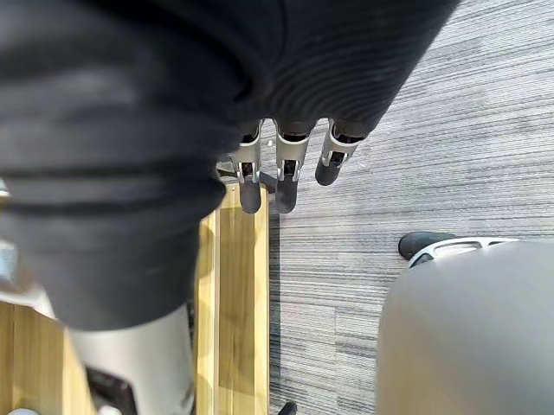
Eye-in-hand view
What distance is the spot at pixel 240,352 from the camera at (cm)? 57.0
Now find how far the spot at pixel 48,331 is from the spot at pixel 252,331. Measure in cm. 36.0
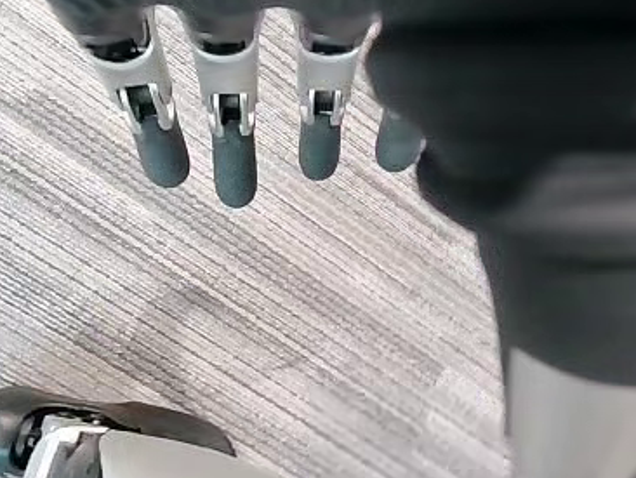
What distance is the spot at pixel 523,411 from the camera at (cm)? 6.8
Now find how far the spot at pixel 404,92 is from the spot at pixel 30,65. Measure in cm. 44.5
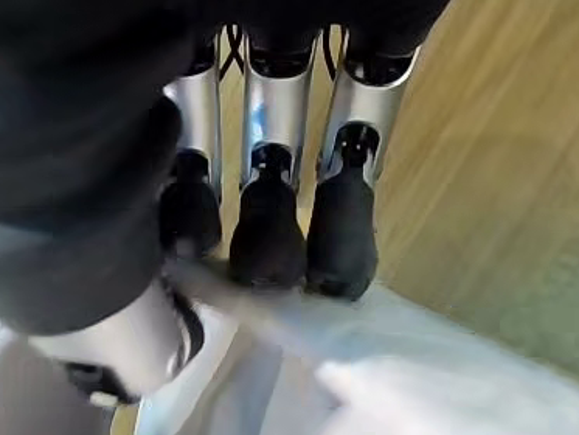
What distance is the spot at pixel 303,278 from the camera at (cm)? 10.7
Now find how far the spot at pixel 303,278 is from the spot at pixel 367,162. Measure in cm. 3.4
